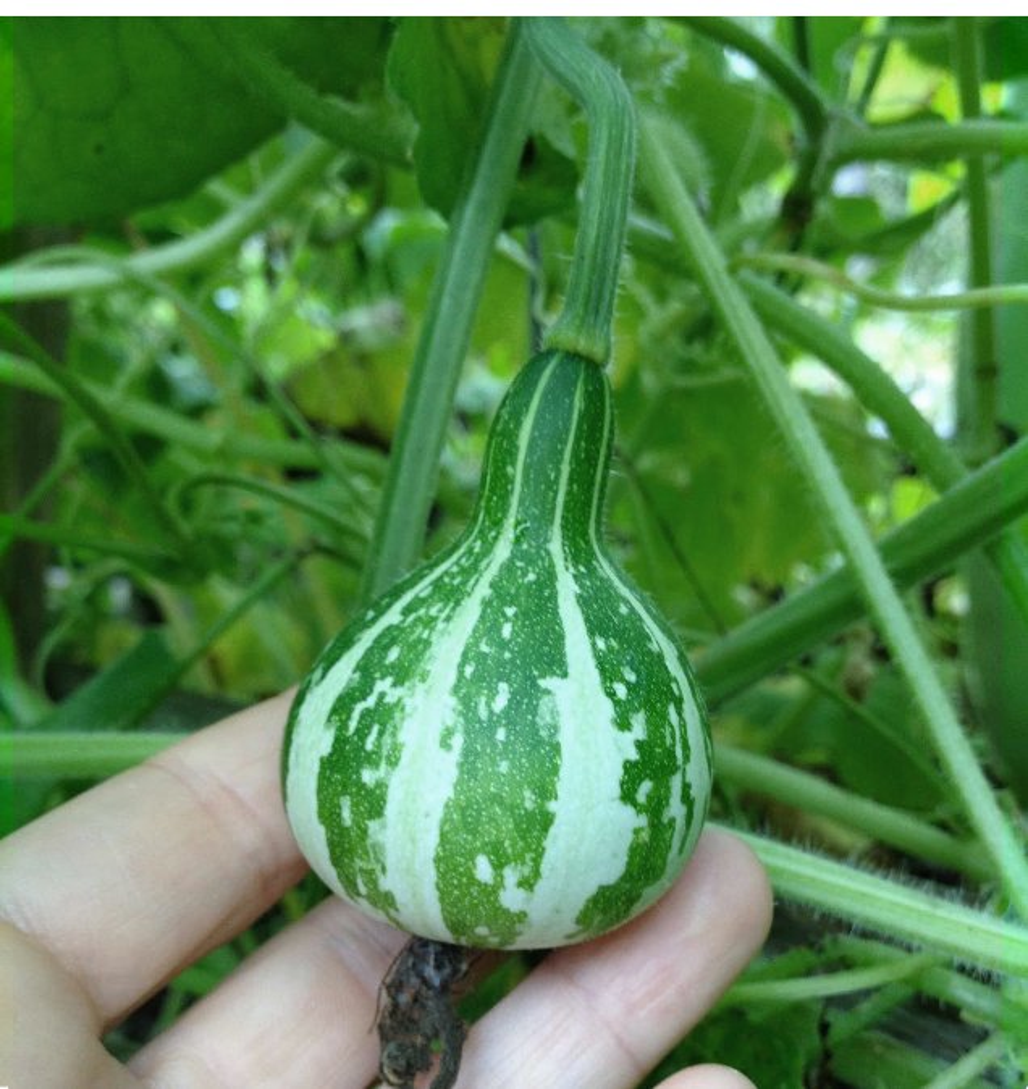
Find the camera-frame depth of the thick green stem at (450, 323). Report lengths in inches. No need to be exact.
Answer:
Around 10 inches
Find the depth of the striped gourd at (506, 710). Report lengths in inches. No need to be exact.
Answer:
Around 8 inches
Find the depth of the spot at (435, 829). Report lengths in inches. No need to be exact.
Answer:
Around 8 inches
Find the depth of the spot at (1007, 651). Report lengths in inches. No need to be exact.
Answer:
Around 12 inches
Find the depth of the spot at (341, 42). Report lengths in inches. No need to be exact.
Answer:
Around 11 inches
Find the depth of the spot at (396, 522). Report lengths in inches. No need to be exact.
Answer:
Around 10 inches
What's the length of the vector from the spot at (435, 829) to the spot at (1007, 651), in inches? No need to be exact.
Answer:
Around 5 inches
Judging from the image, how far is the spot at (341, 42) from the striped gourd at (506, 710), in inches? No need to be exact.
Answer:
Around 4 inches
